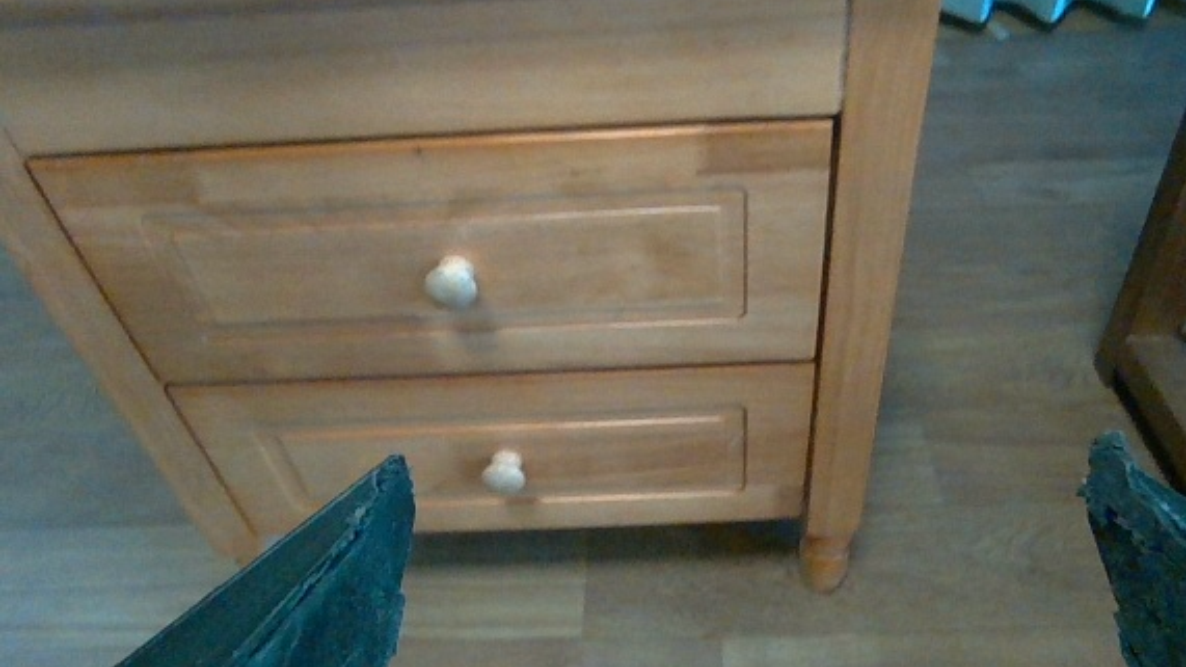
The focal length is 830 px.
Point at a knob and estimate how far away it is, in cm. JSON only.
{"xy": [449, 285], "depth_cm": 40.9}
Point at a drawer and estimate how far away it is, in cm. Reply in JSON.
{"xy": [698, 445], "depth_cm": 50.5}
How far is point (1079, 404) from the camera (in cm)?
75.5
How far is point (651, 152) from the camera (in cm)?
37.4
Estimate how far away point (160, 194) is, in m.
0.39
